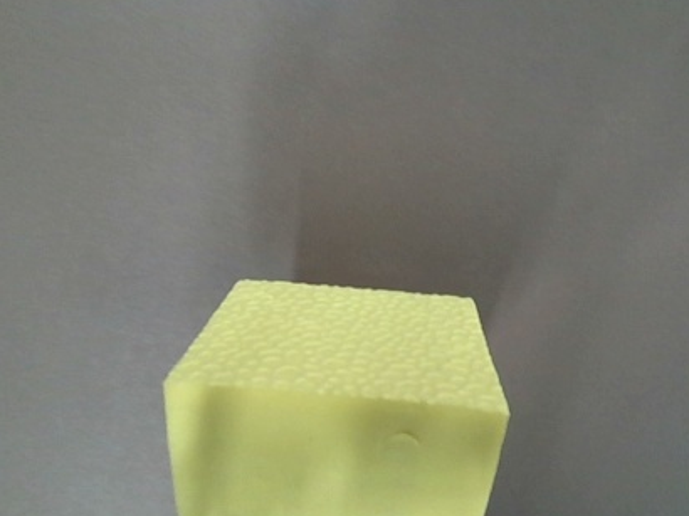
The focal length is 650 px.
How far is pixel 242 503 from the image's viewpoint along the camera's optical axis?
0.393 ft

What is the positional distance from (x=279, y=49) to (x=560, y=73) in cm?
8.3

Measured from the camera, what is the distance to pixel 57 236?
206 mm

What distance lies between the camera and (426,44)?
0.190m

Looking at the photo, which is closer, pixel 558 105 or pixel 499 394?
pixel 499 394

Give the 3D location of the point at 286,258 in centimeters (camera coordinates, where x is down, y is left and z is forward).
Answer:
(0.0, 1.8, 20.9)

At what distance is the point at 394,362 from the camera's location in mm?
128

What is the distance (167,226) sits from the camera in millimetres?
205

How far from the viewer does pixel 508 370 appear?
0.718 ft

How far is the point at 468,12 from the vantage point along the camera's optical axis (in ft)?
0.616

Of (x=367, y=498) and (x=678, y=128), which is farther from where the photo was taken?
(x=678, y=128)

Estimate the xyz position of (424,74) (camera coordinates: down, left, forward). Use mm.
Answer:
(-54, -24, 193)

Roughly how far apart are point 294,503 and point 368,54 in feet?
0.420

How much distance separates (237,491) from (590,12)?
0.161 m

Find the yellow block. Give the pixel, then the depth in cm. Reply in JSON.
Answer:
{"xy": [341, 461], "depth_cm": 11.6}

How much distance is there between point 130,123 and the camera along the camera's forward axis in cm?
19.7

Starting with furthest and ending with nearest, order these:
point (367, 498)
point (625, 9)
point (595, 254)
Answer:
point (595, 254) → point (625, 9) → point (367, 498)

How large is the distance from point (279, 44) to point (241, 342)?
0.319 feet
